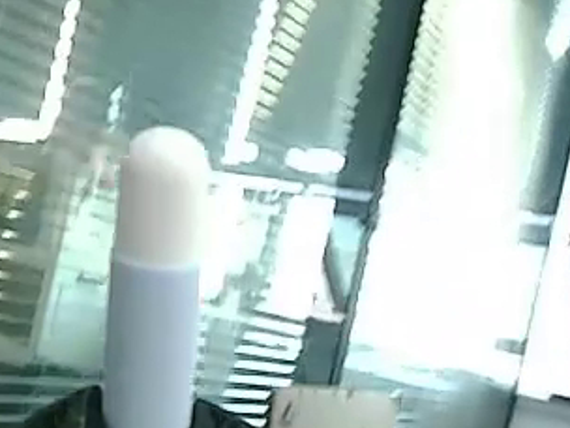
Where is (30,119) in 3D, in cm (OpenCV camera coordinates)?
(-27.2, -10.3, 89.3)

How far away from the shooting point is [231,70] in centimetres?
116.2

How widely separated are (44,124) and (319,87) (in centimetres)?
53.8

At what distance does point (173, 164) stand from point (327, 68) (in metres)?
1.245

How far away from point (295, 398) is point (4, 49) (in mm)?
718

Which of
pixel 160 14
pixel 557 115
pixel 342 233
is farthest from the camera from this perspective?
pixel 557 115

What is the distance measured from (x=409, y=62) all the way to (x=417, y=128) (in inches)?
4.72

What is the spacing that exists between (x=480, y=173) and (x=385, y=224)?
0.361 meters

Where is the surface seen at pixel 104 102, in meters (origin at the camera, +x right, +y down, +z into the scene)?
(-0.210, -0.131, 0.978)

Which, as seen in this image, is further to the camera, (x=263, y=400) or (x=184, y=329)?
(x=263, y=400)

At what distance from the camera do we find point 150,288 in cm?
12.2

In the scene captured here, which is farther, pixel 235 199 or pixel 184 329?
pixel 235 199

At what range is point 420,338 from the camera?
171.2 centimetres

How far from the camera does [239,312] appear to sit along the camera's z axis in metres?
1.257

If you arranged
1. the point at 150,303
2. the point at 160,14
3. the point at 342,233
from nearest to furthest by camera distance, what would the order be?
the point at 150,303 < the point at 160,14 < the point at 342,233

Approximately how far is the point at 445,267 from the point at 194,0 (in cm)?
88.2

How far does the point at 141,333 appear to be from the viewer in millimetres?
123

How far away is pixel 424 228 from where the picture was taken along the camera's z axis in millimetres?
1659

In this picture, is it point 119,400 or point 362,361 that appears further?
point 362,361

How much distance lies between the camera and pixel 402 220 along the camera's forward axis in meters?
1.588

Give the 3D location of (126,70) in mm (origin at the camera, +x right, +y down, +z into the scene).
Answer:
(-187, -170, 1001)

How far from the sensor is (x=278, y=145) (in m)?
1.272

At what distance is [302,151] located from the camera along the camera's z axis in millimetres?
1323
